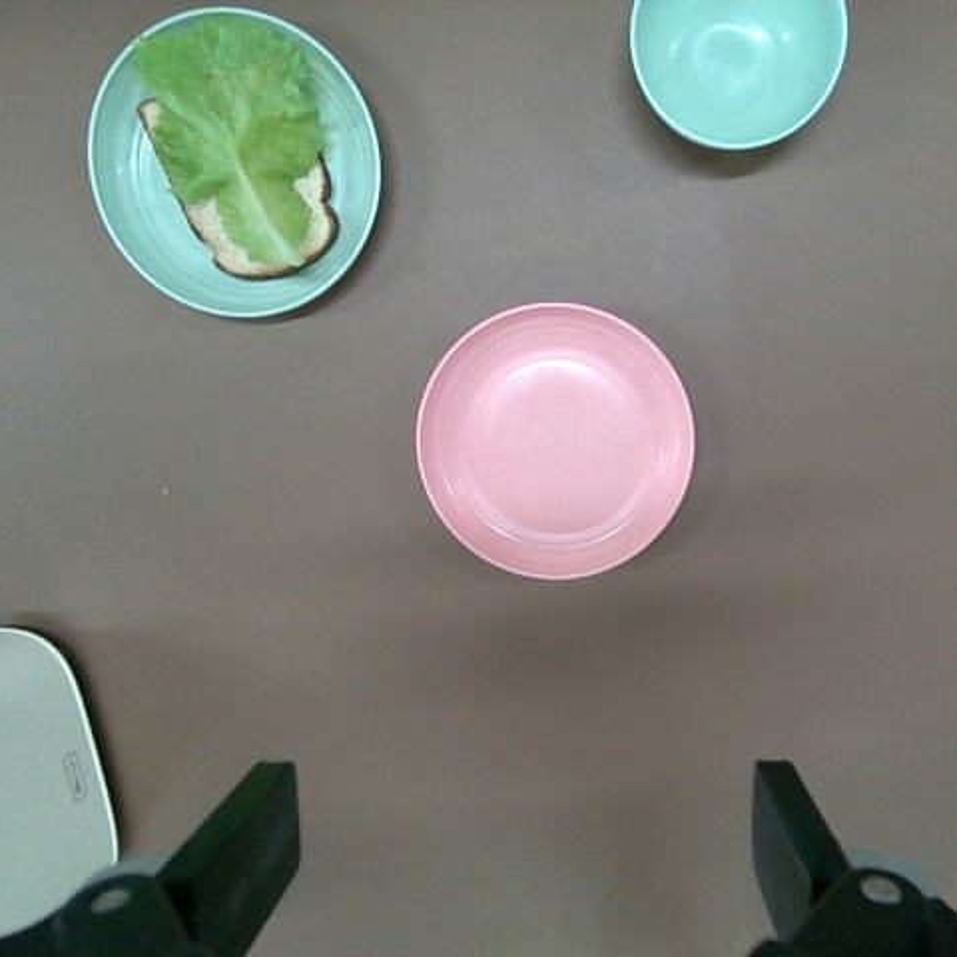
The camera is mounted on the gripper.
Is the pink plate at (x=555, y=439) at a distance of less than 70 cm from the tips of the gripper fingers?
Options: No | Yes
Yes

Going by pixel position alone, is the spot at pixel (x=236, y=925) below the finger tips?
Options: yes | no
yes

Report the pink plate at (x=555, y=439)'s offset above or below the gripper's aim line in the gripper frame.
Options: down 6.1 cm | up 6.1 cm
up 6.1 cm

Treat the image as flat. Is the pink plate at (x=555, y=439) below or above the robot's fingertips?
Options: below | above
above

